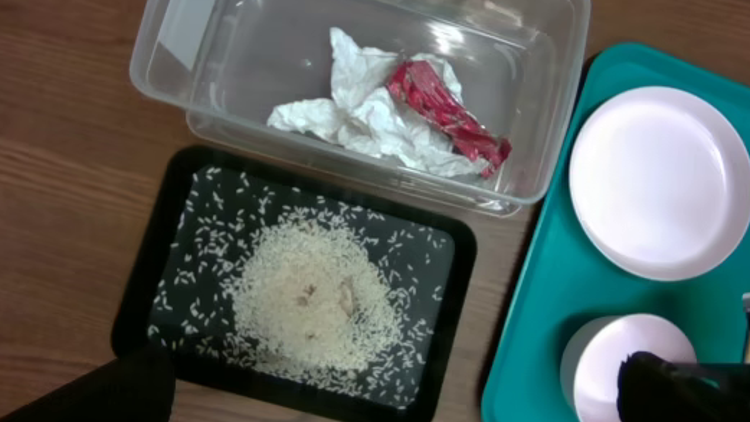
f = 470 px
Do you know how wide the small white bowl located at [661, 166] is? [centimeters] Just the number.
19.0
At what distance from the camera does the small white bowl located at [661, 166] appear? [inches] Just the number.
18.3
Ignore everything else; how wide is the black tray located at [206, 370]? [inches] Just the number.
7.9
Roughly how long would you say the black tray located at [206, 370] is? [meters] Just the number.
0.286
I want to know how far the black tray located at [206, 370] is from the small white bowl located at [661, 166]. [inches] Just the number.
18.6
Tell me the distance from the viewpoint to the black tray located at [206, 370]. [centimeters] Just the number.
40.7
